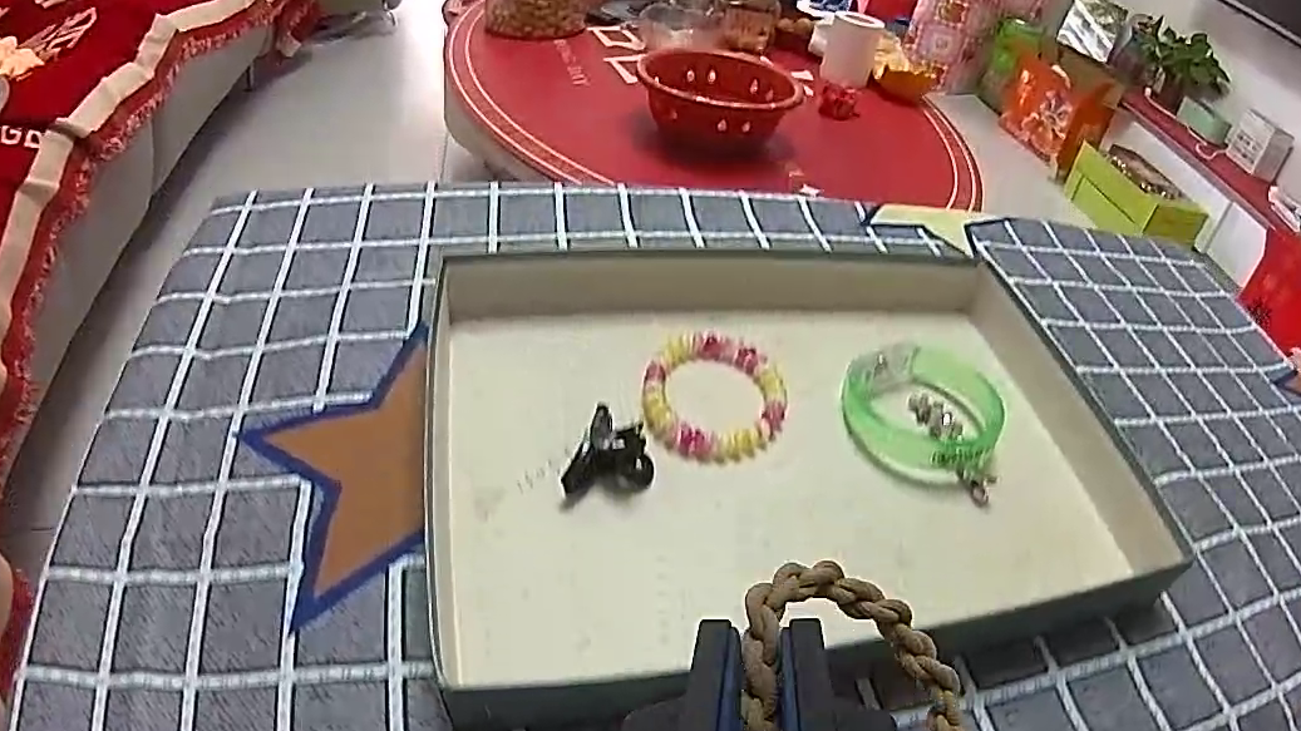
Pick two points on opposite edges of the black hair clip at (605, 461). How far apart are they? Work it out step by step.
Physical span ≈ 3.0 cm
Edges: (577, 447), (649, 484)
Span in the image = √((649 − 577)² + (484 − 447)²) = 81 px
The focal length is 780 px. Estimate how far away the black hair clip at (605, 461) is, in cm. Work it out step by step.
Distance = focal length × physical span ÷ span in the image = 780 × 3.0 ÷ 81 = 28.9 cm
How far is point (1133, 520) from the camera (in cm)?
32.2
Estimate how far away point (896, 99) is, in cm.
102.8
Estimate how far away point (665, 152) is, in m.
0.760
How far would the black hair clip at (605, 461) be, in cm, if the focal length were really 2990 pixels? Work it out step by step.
Distance = focal length × physical span ÷ span in the image = 2990 × 3.0 ÷ 81 = 110.7 cm
